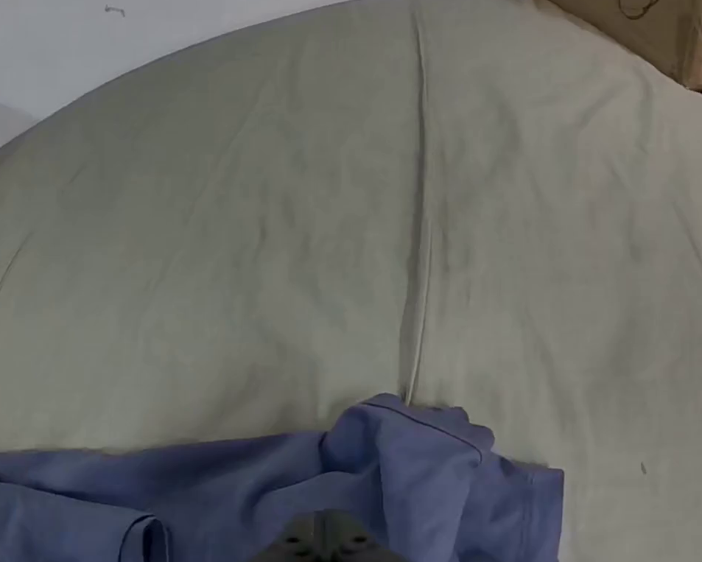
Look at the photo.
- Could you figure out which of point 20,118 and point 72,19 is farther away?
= point 20,118
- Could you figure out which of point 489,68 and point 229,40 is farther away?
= point 229,40
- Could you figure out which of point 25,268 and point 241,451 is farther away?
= point 25,268
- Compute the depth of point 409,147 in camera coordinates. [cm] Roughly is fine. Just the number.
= 37
